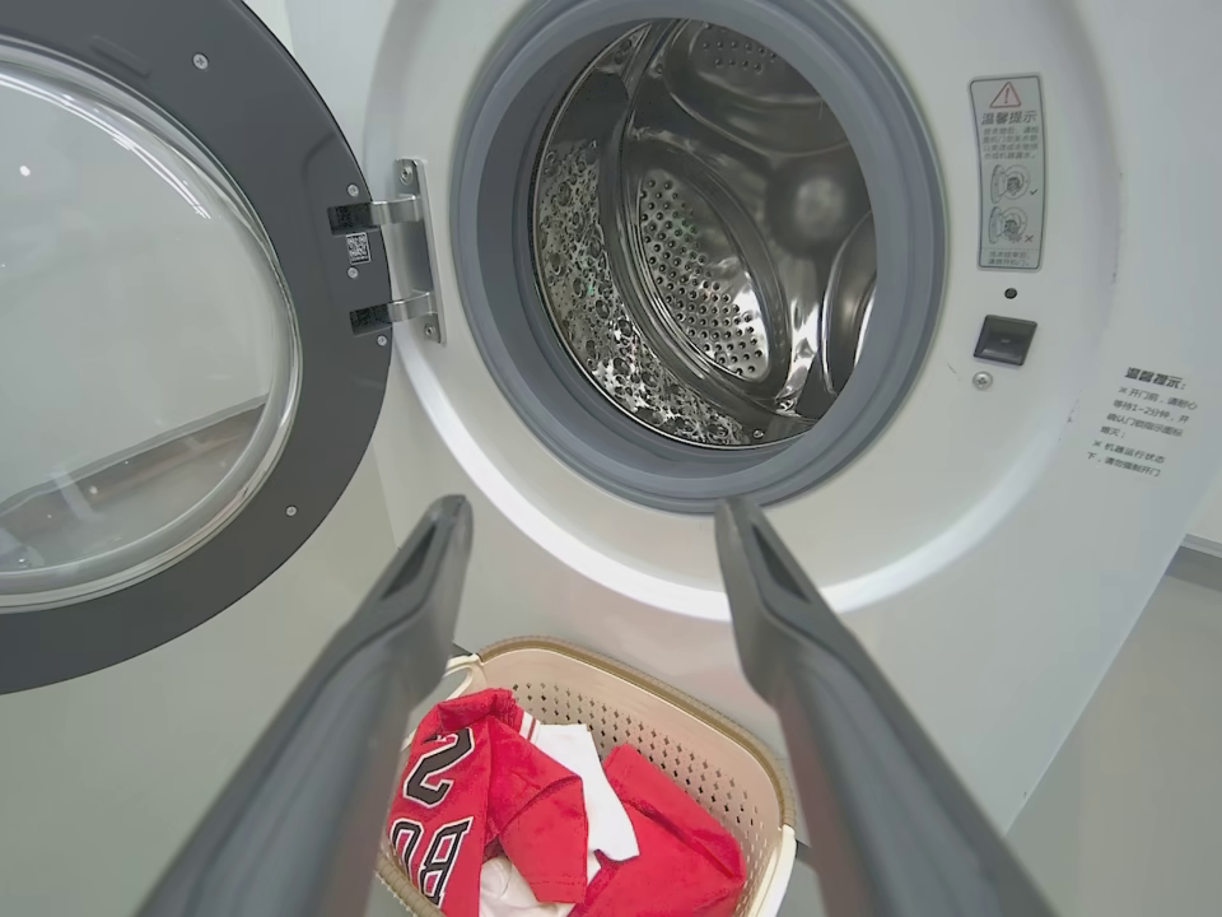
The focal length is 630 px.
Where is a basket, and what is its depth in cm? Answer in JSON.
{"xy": [573, 685], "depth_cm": 52.1}
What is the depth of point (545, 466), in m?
0.479
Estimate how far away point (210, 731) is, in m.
0.615
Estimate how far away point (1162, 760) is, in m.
0.554
